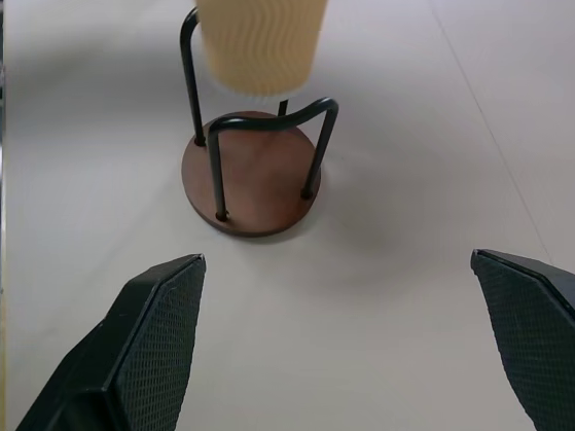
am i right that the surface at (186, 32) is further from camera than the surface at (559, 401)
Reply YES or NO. YES
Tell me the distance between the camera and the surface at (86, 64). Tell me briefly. I'd say 32.5 cm.
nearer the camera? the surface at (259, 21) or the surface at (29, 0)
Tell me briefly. The surface at (259, 21), it seems.
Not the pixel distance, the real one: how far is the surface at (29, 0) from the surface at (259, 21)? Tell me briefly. Straight line: 28.7 cm.
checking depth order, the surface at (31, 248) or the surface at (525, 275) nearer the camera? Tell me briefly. The surface at (525, 275), by the look of it.
